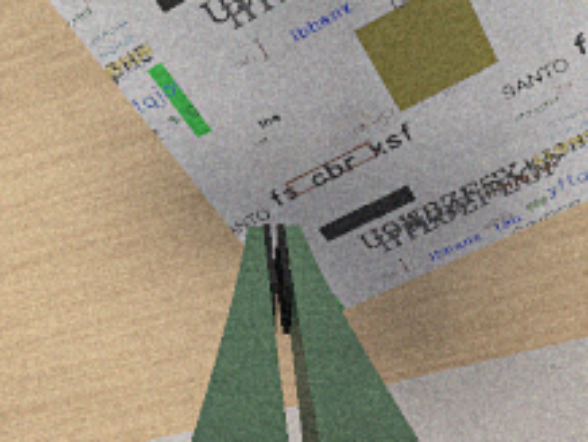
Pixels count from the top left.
| point <516, 349> vs point <122, 254> nearer | Point <122, 254>. |
| range to point <298, 203> | 11 inches. |
| Euclidean point <122, 254>–point <392, 300> | 4 inches. |
| distance camera to point <503, 211> | 11 inches. |
| point <516, 349> to point <341, 292> straight line | 3 inches. |
| distant one of point <381, 146>, point <392, 300> | Point <392, 300>. |
| Euclidean point <298, 203>–point <503, 211> | 3 inches. |
| point <341, 292> distance to camera | 12 inches. |
